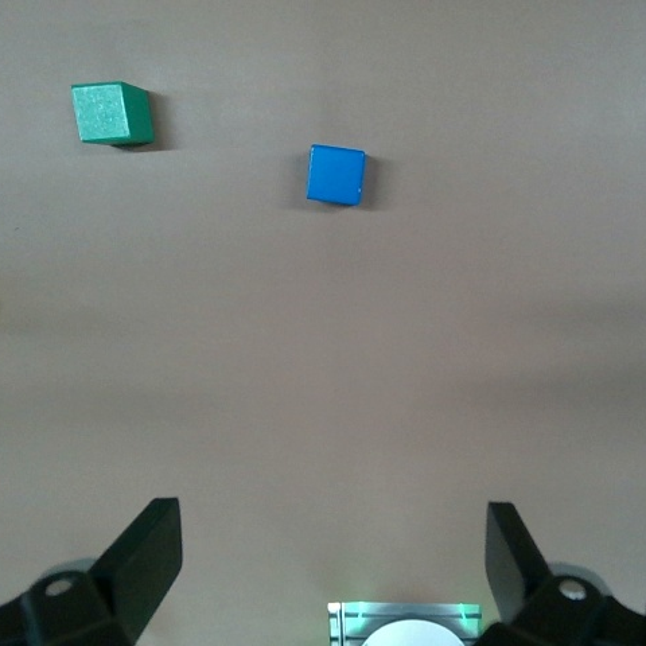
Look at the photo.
How far forward, along the gripper's axis, is the blue block at pixel (335, 168) from the tips of the jaws? Roughly 33.8 cm
sideways offset the blue block at pixel (335, 168) vs gripper 2.1 cm to the left
